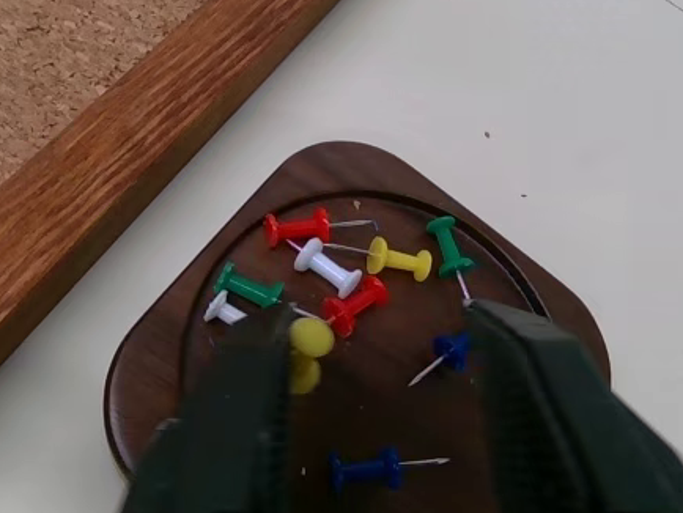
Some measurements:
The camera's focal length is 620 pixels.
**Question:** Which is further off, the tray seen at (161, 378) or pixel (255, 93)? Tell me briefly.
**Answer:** Pixel (255, 93) sits farther back.

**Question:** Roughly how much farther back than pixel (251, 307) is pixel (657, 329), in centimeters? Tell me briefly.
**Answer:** 4.5 cm, approximately.

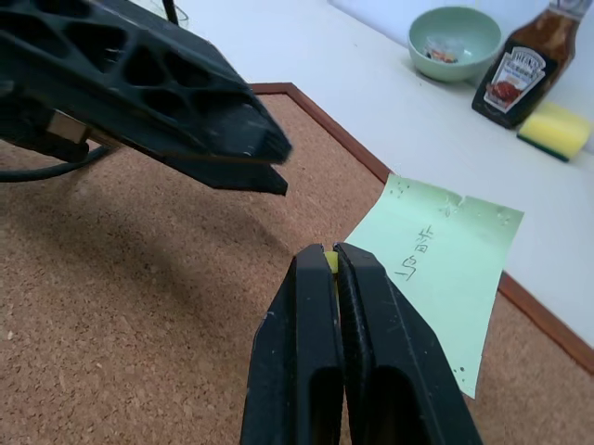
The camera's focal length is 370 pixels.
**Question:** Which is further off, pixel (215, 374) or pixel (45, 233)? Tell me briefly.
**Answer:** Pixel (45, 233) sits farther back.

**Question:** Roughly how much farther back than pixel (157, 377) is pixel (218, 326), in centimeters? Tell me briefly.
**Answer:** 2.2 cm, approximately.

